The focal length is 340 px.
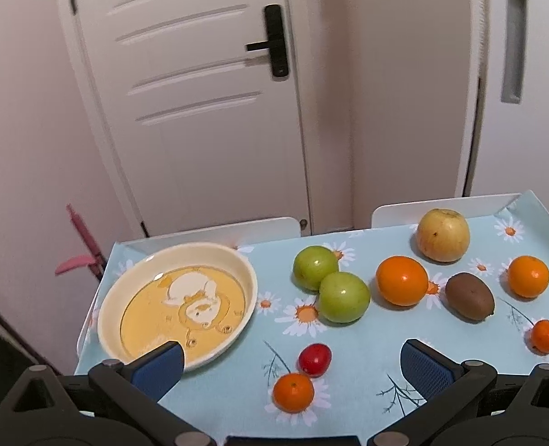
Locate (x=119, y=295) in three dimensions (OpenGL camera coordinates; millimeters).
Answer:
(-205, -90, -402)

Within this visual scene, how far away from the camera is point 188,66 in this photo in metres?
1.12

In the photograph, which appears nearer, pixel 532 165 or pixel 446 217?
pixel 446 217

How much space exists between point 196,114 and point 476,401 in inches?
51.17

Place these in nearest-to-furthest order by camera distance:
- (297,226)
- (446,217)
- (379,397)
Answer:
(379,397) → (446,217) → (297,226)

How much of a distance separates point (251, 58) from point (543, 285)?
3.696 feet

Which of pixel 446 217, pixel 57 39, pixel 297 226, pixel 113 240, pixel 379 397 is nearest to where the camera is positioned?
pixel 379 397

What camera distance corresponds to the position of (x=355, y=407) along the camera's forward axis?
268 millimetres

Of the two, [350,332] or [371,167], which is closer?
[350,332]

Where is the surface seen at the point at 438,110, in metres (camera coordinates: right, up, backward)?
(0.295, 0.216, -0.545)

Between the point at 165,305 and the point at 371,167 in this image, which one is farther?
the point at 371,167

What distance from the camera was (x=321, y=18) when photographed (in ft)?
3.40

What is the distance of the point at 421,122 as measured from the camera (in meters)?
0.63

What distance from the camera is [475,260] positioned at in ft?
1.31

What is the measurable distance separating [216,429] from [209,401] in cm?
3.2

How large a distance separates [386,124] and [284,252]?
58.2 cm

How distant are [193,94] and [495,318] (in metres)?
1.19

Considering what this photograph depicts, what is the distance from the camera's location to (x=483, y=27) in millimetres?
372

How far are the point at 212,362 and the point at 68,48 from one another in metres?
1.29

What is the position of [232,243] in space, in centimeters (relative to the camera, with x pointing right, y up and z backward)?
(-6.0, -2.9, -47.9)

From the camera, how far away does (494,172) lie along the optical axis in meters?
0.51

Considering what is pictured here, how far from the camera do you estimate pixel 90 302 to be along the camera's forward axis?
1049 mm

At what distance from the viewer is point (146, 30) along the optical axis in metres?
1.02
